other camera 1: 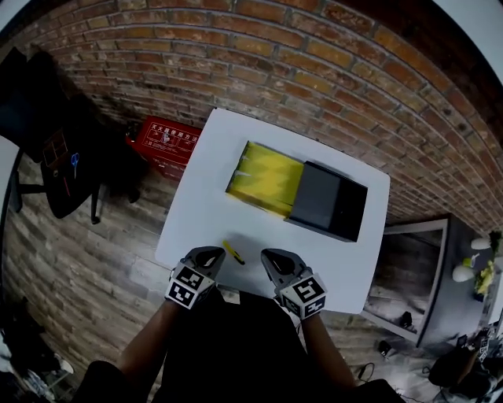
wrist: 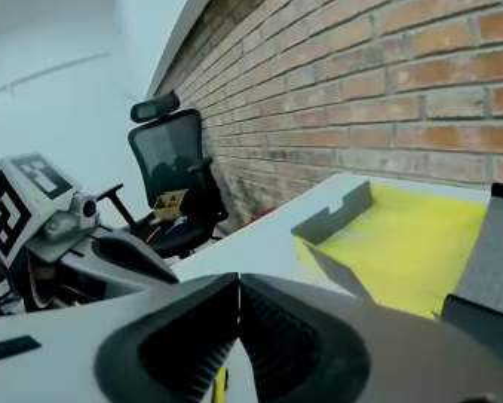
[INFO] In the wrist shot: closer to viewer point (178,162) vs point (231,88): point (231,88)
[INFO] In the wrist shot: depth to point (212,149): 53 inches
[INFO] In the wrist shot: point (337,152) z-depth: 22 inches
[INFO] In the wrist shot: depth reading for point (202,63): 38 inches
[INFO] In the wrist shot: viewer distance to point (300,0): 16 inches
